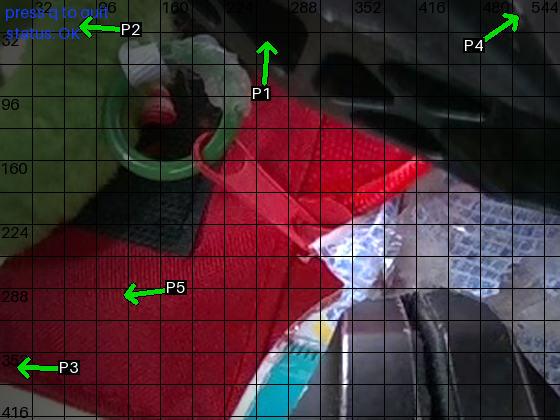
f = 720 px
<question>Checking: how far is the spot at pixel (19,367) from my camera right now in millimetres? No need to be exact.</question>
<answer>About 167mm.</answer>
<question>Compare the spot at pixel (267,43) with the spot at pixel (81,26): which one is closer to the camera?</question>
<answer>Closer: the spot at pixel (267,43)</answer>
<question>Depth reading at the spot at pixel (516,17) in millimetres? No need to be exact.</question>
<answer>That's 68mm.</answer>
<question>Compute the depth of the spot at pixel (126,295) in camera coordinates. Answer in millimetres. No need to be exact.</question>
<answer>I'd say 163mm.</answer>
